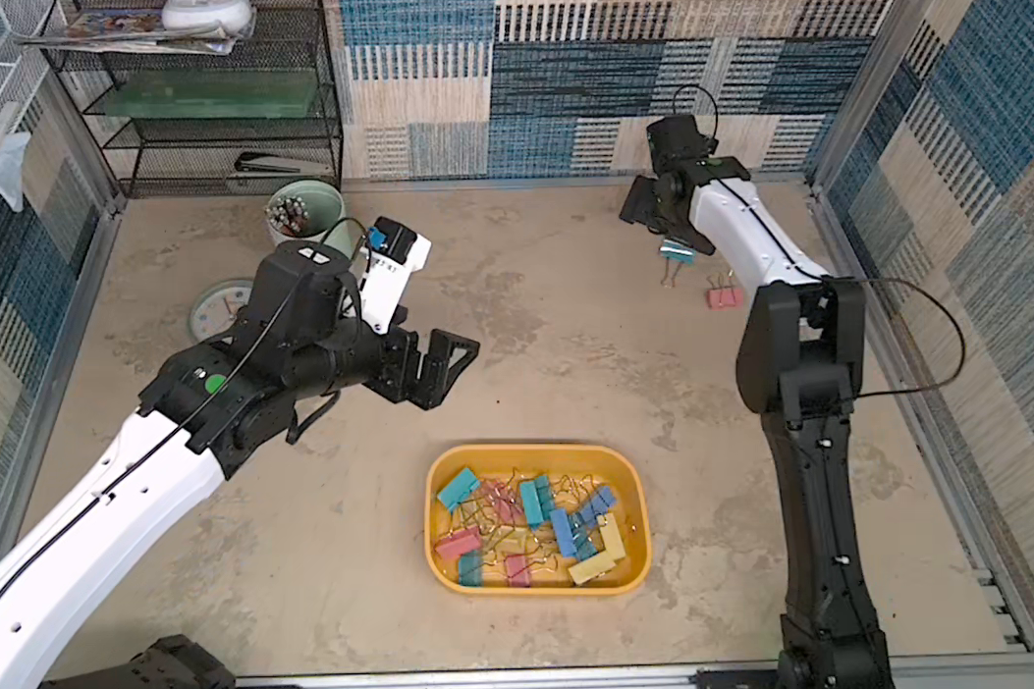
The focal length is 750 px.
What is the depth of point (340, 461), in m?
0.934
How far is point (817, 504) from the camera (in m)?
0.668
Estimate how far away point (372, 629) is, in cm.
81.3
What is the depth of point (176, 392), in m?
0.499
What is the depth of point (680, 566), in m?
0.851
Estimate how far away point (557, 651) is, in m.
0.797
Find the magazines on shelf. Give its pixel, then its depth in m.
(88, 28), 0.927 m
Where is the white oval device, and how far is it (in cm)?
(198, 10), 90.5 cm
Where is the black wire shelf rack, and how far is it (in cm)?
(190, 84), 101.1 cm
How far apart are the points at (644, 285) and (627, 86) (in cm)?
30.3
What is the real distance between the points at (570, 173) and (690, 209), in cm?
45.0
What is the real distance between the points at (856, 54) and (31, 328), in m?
1.247
